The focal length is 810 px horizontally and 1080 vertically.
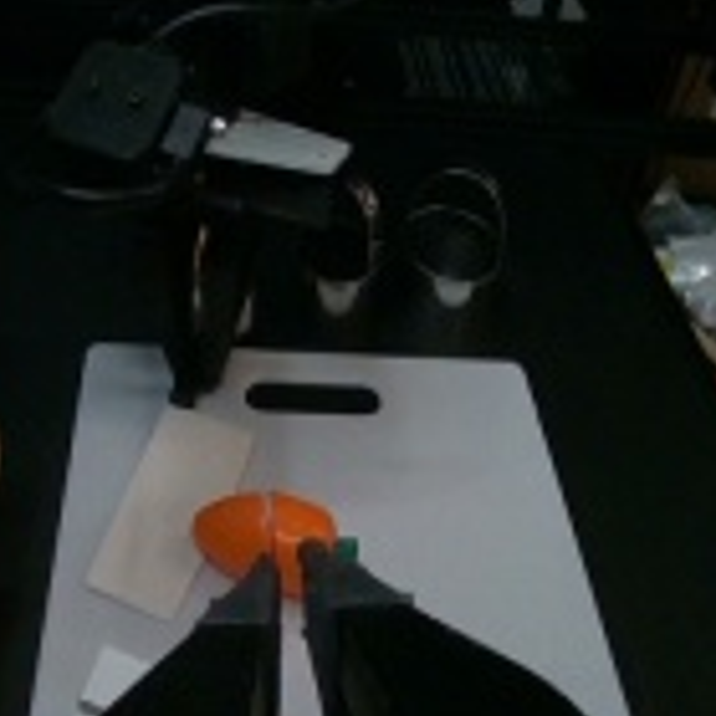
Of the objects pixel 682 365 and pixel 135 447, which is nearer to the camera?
pixel 135 447

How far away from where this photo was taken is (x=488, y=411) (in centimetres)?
46.5

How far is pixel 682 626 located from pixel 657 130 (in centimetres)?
38.5

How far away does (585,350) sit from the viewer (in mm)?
512

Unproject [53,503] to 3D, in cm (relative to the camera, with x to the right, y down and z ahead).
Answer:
(-15.1, 5.4, 38.4)

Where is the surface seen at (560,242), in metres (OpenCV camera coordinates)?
(0.138, -0.058, 0.579)

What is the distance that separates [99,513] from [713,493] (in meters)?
0.327

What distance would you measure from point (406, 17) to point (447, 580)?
490 millimetres

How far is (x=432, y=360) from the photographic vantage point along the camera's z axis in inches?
19.04

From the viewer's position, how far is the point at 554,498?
433 mm

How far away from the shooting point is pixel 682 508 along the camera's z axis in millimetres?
441

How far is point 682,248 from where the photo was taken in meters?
0.895

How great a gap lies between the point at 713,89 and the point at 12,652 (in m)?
0.682

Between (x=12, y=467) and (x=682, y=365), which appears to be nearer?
(x=12, y=467)

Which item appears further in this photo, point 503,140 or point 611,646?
point 503,140

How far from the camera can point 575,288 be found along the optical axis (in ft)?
1.798

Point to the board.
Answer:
[488,621]

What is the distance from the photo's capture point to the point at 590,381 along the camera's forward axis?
49.5cm
